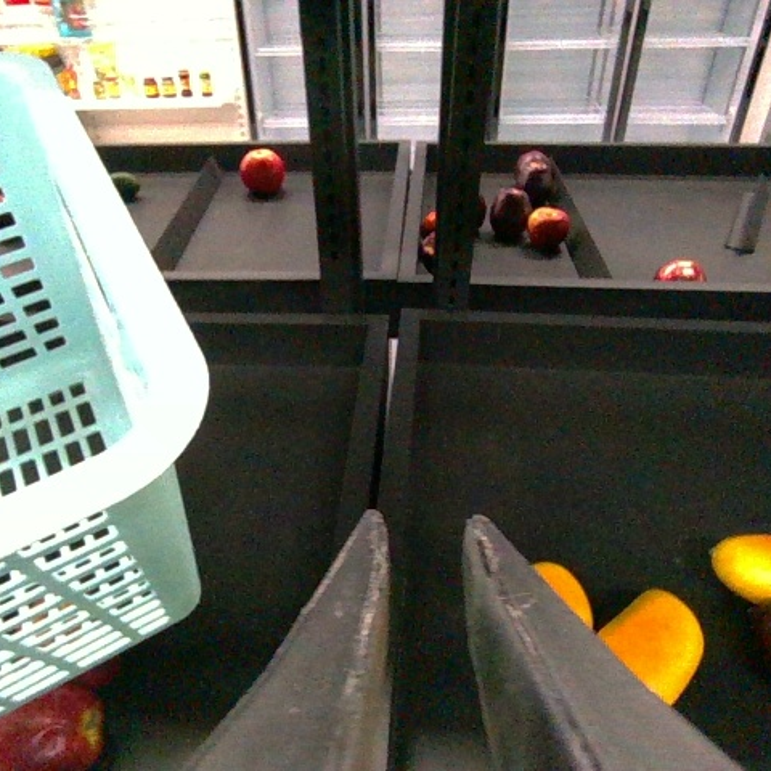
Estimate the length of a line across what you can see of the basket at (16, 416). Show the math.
True size ≈ 31.3 cm
Edges: (32, 60), (32, 696)
Size in pixels = 696 - 60 = 636 px
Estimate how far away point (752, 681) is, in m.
0.494
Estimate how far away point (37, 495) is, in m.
0.166
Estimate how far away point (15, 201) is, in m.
0.357
